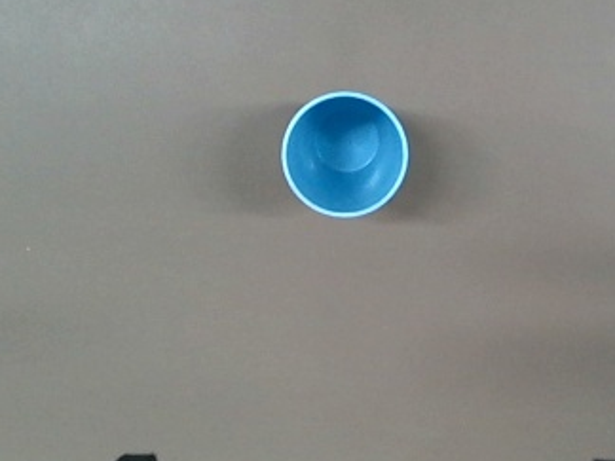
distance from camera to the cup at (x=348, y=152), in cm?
It's roughly 56.1 centimetres from the lens.
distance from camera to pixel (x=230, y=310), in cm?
It's roughly 59.4 centimetres from the lens.
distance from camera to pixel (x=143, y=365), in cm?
It's roughly 60.9 centimetres from the lens.
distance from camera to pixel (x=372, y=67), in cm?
It's roughly 54.6 centimetres from the lens.
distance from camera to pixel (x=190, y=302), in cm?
It's roughly 59.6 centimetres from the lens.
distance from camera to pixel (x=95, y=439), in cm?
It's roughly 62.6 centimetres from the lens.
